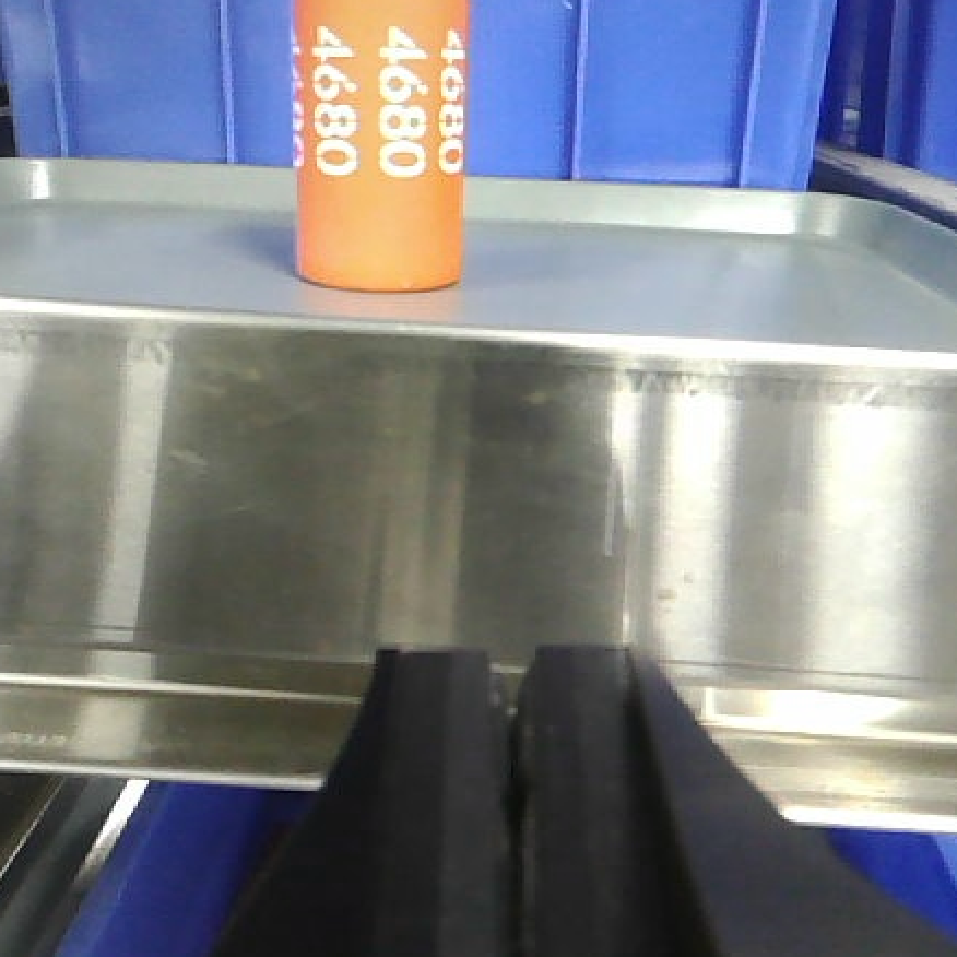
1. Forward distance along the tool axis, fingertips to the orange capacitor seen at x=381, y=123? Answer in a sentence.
To be level with the orange capacitor seen at x=381, y=123, the gripper must still advance 179 mm.
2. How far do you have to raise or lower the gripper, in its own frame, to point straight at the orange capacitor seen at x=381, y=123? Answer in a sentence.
On the wrist cam picture, the orange capacitor seen at x=381, y=123 is away from where the fingers aim, vertically, by 45 mm up.
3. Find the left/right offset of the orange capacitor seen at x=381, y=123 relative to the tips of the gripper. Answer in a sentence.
With respect to the gripper tips, the lateral displacement of the orange capacitor seen at x=381, y=123 is 28 mm to the left.
